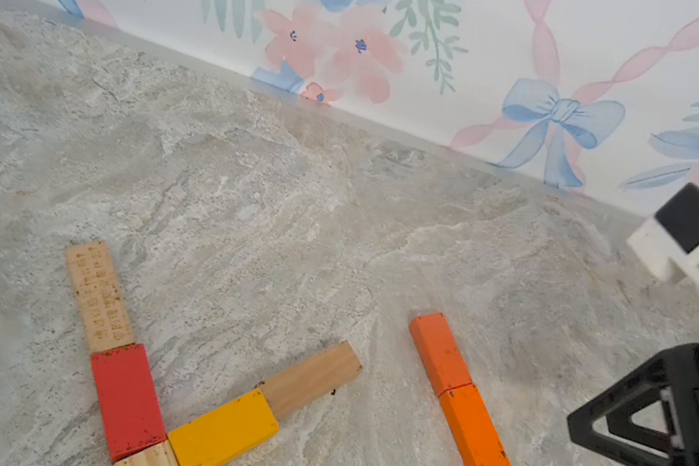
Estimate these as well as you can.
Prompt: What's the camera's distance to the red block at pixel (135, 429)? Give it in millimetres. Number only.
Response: 289

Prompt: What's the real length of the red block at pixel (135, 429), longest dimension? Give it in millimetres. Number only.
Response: 59

